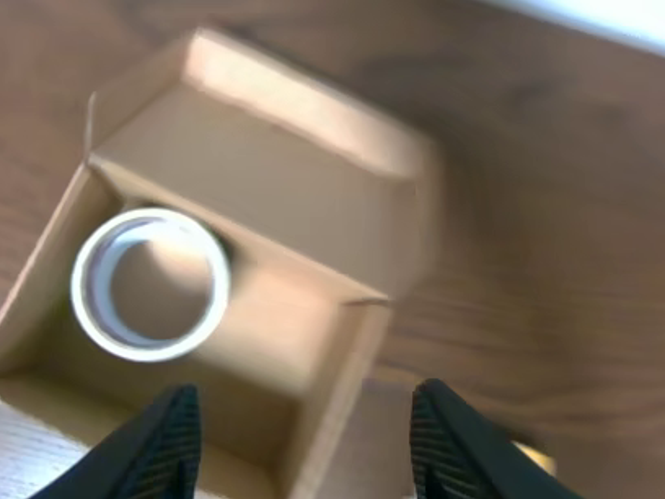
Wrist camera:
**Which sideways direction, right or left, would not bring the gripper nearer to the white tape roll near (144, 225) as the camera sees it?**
right

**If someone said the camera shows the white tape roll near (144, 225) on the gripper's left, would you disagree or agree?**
agree

